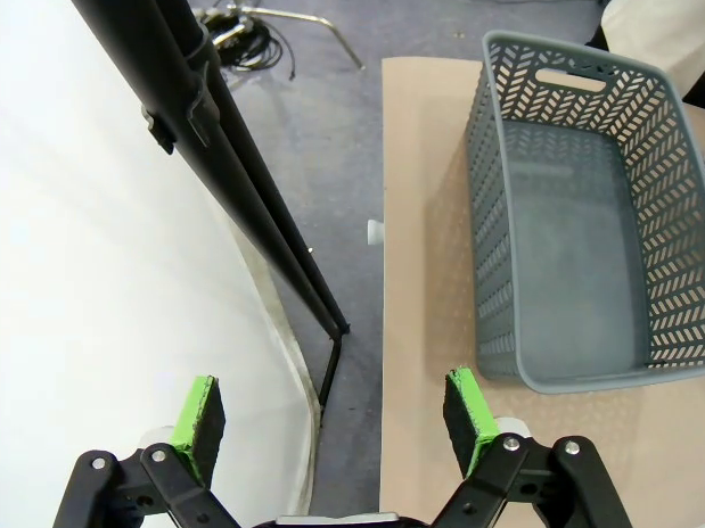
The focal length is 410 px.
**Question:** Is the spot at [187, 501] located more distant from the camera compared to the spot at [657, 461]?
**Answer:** No.

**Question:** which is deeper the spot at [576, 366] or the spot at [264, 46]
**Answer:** The spot at [264, 46].

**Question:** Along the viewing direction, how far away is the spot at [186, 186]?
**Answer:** 1022mm.

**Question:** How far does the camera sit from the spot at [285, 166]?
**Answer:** 1439mm.

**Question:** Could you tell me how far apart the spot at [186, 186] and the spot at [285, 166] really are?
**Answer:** 483mm.

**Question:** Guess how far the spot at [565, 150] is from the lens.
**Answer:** 419mm.

